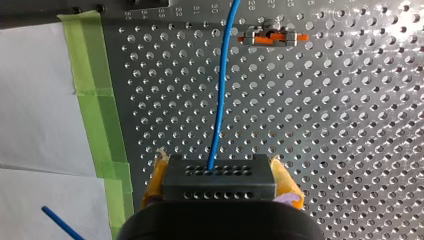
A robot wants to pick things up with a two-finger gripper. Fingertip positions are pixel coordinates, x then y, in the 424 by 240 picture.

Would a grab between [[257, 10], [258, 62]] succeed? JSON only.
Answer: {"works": true}

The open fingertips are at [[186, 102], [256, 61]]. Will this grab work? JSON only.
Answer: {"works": false, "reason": "finger_hits_object"}

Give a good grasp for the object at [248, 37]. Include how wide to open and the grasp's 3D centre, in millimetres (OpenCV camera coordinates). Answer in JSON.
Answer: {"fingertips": [[268, 60], [273, 11]], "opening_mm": 31, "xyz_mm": [38, -61, 200]}

